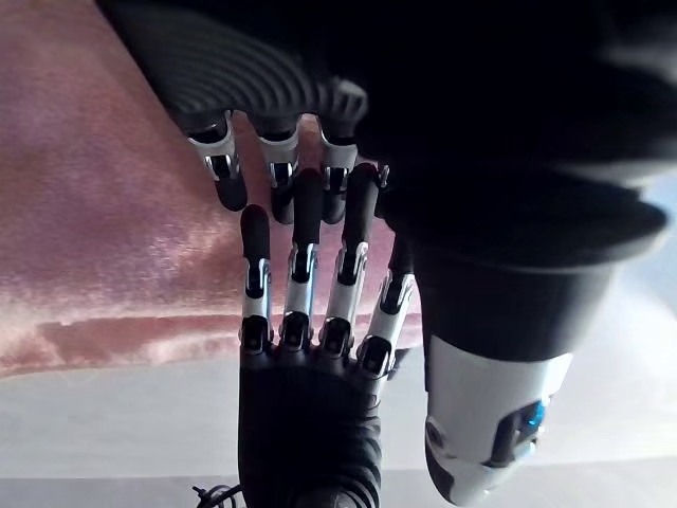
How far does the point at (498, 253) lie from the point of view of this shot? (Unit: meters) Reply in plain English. In camera coordinates, the point at (498, 253) has a depth of 0.049 meters.
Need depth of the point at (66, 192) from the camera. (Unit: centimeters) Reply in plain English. The point at (66, 192) lies at roughly 13.6 centimeters from the camera.
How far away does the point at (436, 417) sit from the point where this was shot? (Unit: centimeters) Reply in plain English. The camera sees the point at (436, 417) at a depth of 8.6 centimeters.
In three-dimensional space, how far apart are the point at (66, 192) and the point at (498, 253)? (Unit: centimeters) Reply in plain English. Measured in 3D, the distance from the point at (66, 192) to the point at (498, 253) is 17.1 centimeters.
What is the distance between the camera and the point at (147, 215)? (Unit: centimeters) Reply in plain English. In this image, the depth of the point at (147, 215) is roughly 14.7 centimeters.
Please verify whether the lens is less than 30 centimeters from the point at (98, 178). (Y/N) Y
